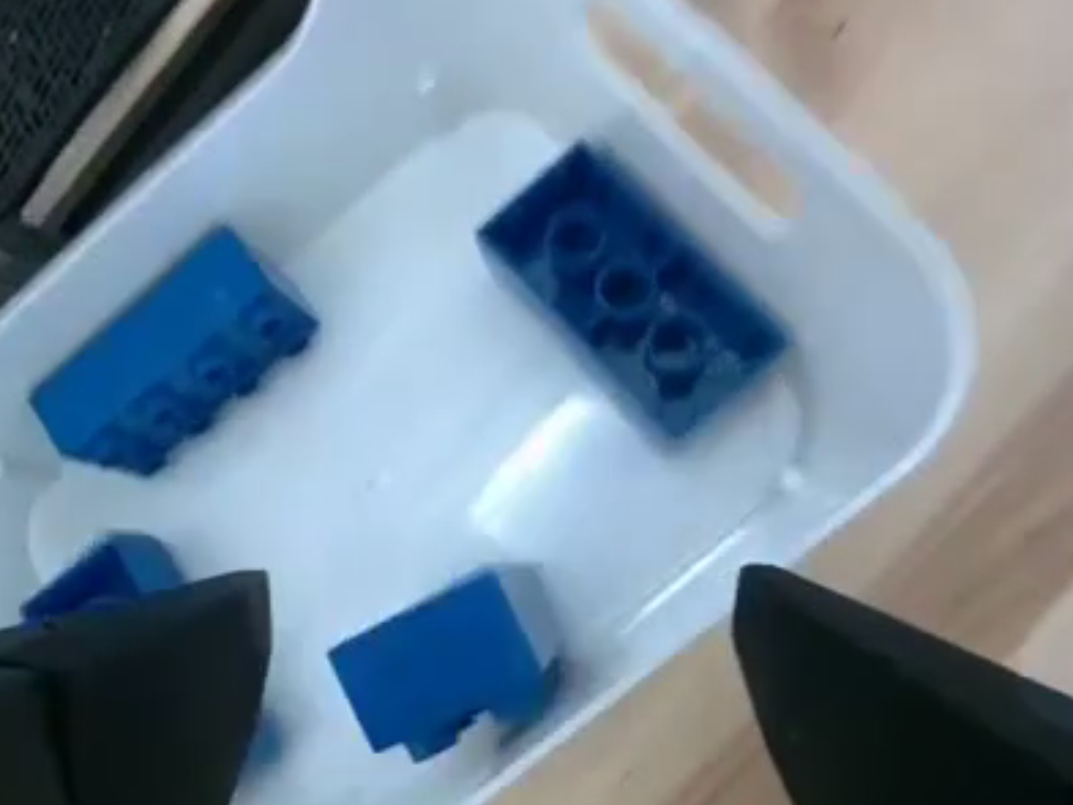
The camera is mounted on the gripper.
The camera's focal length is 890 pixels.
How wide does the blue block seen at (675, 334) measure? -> ~3.0 cm
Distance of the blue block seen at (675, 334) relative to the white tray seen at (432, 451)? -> ~6.6 cm
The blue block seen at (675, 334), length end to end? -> ~6.1 cm
